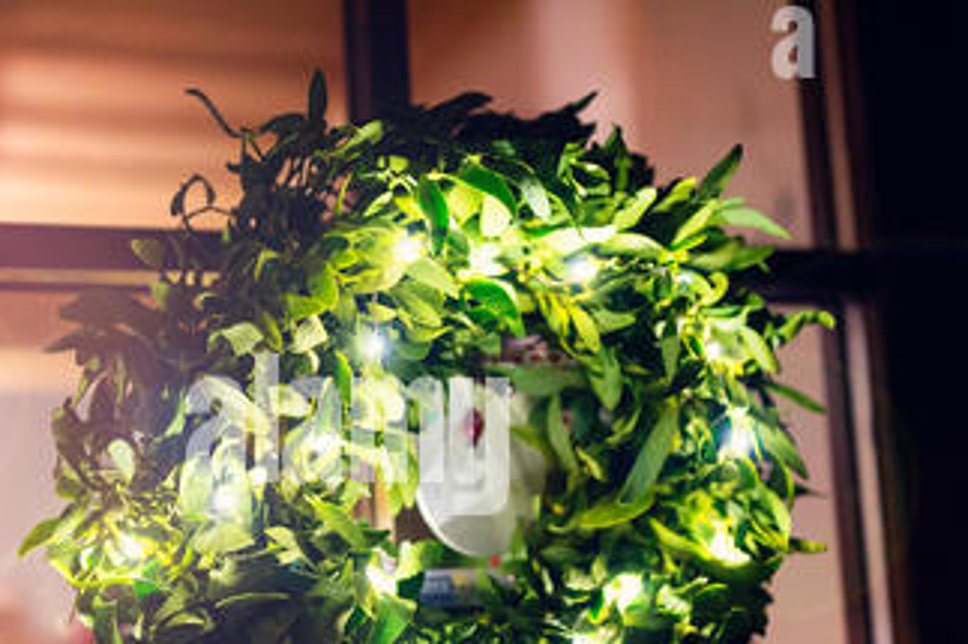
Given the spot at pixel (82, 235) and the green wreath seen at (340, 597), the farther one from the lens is the spot at pixel (82, 235).
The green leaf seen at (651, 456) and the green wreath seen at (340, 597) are 0.152 m apart.
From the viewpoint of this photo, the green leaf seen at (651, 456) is 0.526 m away.
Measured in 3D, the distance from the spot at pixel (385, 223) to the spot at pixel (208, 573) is 0.176 m.
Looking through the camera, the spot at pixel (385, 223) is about 0.533 m away.
